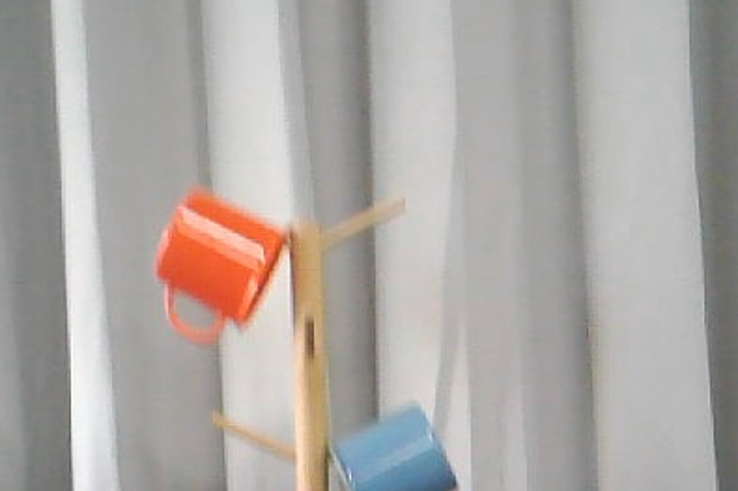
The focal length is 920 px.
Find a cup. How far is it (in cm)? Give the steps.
Position in the image: (217, 252)
Edge pixels: (159, 245), (260, 296)
Span in the image = √((260 - 159)² + (296 - 245)²) = 113 px
Real span ≈ 7.3 cm
Depth = focal length · real span / span in the image = 920 · 7.3 / 113 = 59.4 cm
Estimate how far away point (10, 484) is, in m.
0.820
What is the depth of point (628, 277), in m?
0.741
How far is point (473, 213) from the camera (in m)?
0.745
